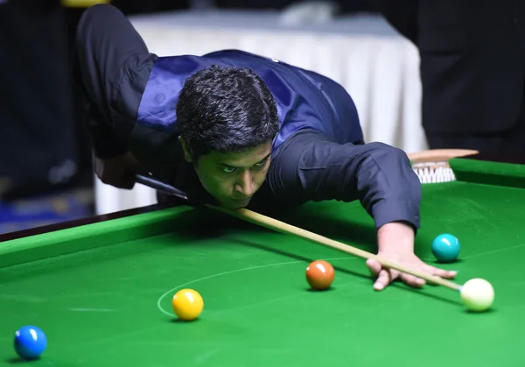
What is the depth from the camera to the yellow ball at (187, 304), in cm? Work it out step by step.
Opposite edges: (187, 288), (187, 321)
Real span across the line of sight: about 5.7 cm
Apparent span = 321 - 288 = 33 px
Focal length: about 2860 px
Depth = focal length * real span / apparent span = 2860 * 5.7 / 33 = 494.0 cm
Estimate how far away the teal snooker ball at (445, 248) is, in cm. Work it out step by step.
Opposite edges: (445, 233), (446, 263)
Real span across the line of sight: about 5.4 cm
Apparent span = sqrt((446 - 445)^2 + (263 - 233)^2) = 30 px
Depth = focal length * real span / apparent span = 2860 * 5.4 / 30 = 514.8 cm
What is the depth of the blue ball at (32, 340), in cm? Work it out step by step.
Opposite edges: (29, 325), (29, 360)
Real span across the line of sight: about 5.8 cm
Apparent span = 360 - 325 = 35 px
Depth = focal length * real span / apparent span = 2860 * 5.8 / 35 = 473.9 cm
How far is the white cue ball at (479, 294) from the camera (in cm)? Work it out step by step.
Opposite edges: (459, 294), (494, 294)
Real span across the line of sight: about 6.0 cm
Apparent span = 494 - 459 = 35 px
Depth = focal length * real span / apparent span = 2860 * 6.0 / 35 = 490.3 cm
